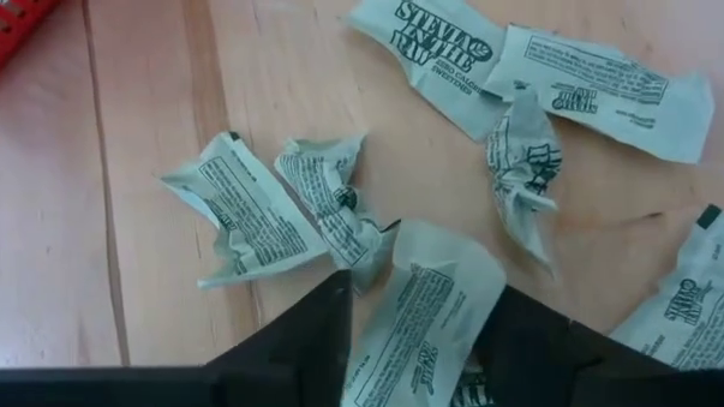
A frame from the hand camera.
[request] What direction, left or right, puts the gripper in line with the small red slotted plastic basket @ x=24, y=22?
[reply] left
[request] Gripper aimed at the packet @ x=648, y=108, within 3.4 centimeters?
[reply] nope
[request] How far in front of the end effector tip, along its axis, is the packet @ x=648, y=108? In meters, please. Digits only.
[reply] 0.019
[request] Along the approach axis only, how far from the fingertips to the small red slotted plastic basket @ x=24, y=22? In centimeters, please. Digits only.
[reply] 4.9
